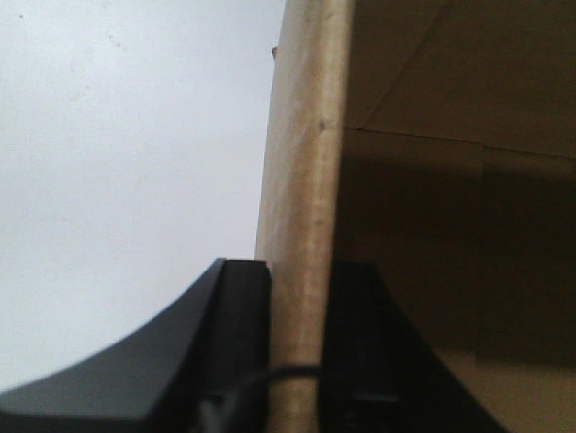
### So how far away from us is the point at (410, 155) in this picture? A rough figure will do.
35 cm

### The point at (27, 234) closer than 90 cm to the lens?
yep

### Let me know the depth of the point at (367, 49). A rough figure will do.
22 cm

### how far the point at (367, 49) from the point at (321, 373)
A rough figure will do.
17 cm

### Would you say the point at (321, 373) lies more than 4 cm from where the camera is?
yep

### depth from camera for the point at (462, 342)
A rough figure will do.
34 cm

